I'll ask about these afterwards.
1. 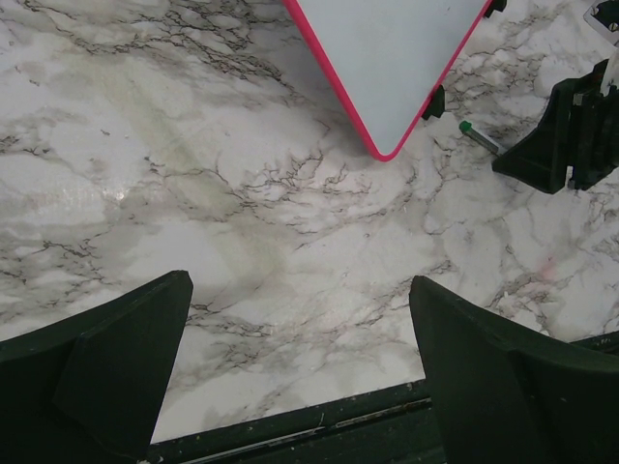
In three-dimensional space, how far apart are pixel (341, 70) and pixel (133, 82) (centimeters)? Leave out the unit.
15.9
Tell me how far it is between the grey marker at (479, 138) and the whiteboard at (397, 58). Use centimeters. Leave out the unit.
16.0
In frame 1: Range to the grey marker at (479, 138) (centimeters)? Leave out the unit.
41.2
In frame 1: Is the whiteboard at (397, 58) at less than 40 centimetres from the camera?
yes
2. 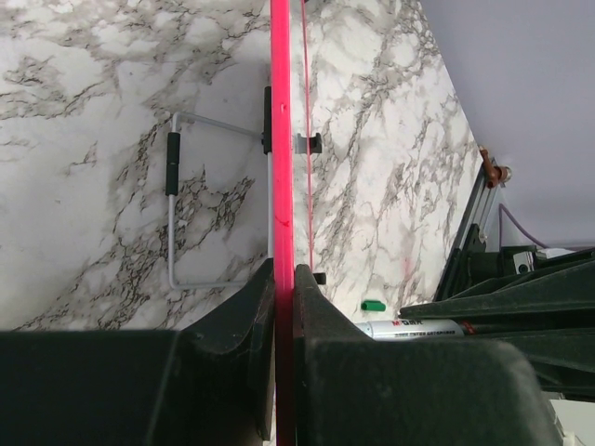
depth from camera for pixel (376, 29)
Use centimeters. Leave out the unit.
56.1
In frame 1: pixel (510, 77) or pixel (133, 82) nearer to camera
pixel (133, 82)
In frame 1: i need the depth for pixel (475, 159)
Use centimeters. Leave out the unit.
41.3
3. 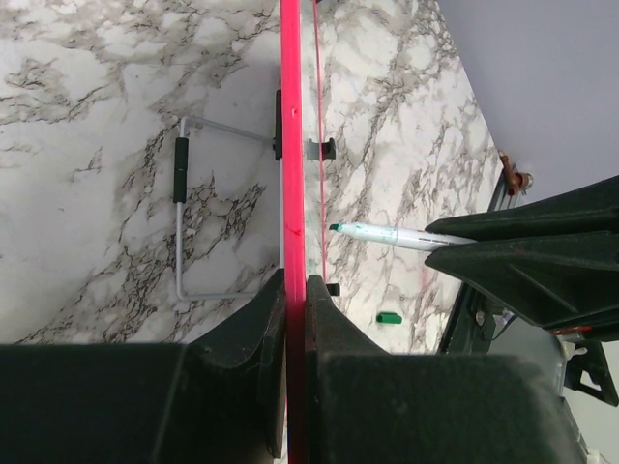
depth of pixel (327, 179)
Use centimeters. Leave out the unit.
43.7
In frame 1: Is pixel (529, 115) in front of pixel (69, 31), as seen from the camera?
no
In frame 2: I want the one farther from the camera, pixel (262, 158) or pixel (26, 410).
pixel (262, 158)
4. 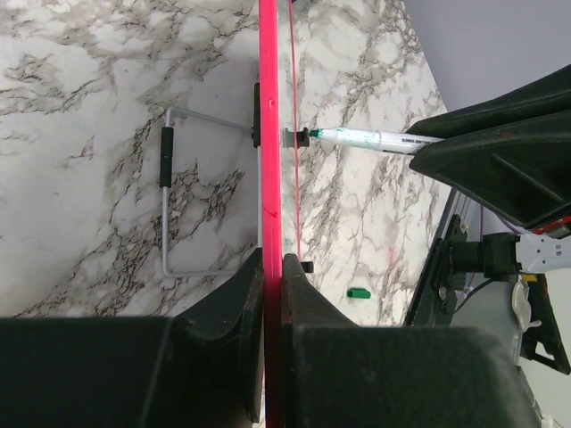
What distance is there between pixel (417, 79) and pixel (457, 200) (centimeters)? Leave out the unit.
27.9
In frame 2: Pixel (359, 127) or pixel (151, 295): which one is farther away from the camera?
pixel (359, 127)
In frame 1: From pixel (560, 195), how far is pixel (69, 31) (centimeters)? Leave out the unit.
52.9
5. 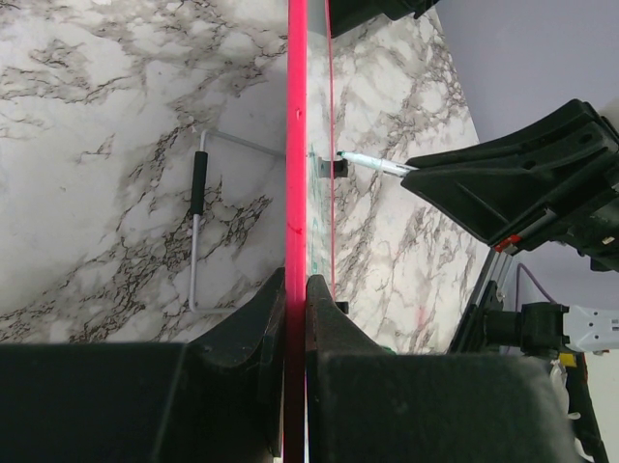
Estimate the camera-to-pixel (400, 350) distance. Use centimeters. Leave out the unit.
50.5
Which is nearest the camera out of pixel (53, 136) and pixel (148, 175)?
pixel (53, 136)
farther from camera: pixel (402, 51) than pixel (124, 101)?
yes
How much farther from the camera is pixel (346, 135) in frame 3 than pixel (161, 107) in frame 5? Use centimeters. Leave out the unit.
17.4
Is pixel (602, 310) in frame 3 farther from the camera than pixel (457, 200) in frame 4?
no
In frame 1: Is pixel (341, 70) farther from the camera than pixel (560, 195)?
no
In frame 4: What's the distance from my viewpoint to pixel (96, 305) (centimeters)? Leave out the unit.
26.5
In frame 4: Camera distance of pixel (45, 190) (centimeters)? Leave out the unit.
24.7
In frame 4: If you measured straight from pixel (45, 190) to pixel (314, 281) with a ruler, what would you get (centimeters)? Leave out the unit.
29.7
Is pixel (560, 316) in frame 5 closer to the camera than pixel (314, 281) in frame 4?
no
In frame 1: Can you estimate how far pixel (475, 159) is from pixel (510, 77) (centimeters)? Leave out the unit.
11.4
